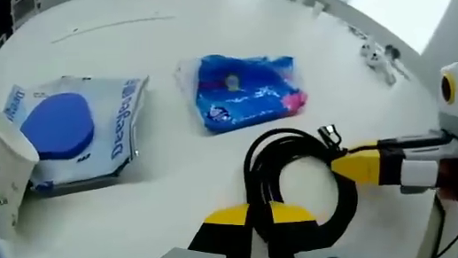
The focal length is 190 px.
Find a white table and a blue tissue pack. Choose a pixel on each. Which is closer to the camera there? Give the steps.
White table: at (217, 22), depth ≈ 36.0 cm
Blue tissue pack: at (245, 90), depth ≈ 20.3 cm
Compare the depths: 20.3 < 36.0
Closer: blue tissue pack
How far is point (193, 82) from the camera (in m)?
0.16
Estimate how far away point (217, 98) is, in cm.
18.2
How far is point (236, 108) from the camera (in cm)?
18.4
